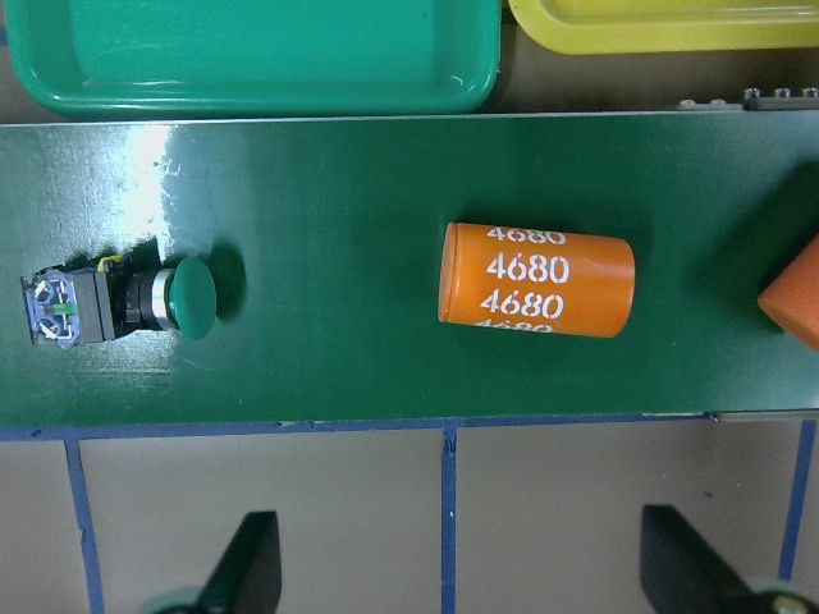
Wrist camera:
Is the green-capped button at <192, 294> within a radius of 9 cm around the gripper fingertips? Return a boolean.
false
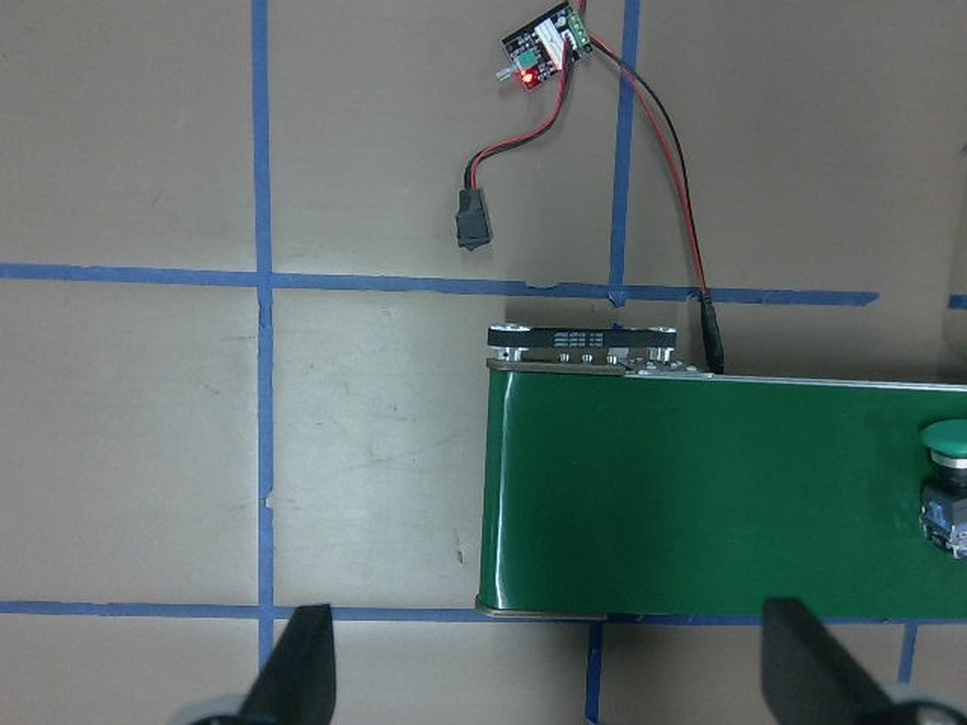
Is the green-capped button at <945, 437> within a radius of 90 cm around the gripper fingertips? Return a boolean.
true
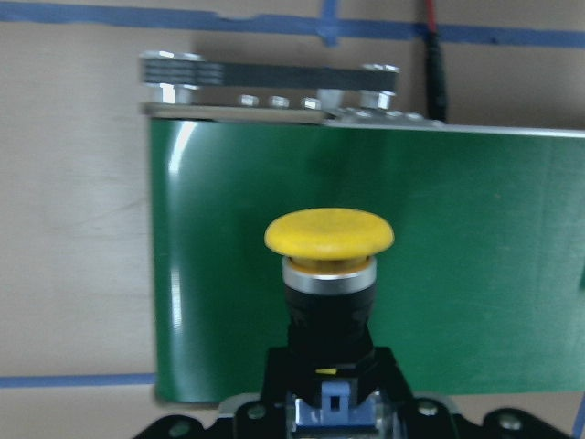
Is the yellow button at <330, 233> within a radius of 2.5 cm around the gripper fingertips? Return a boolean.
false
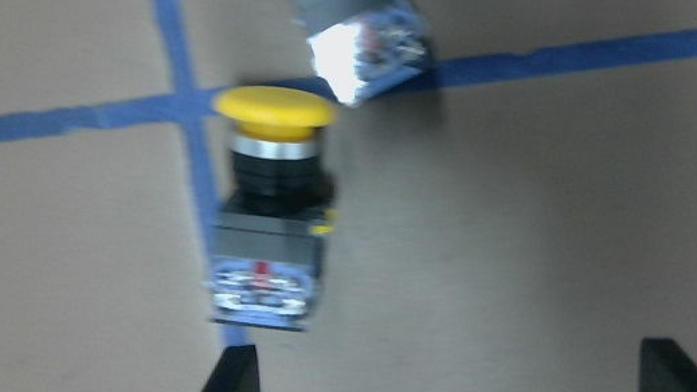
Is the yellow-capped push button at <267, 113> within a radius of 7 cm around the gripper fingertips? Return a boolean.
false
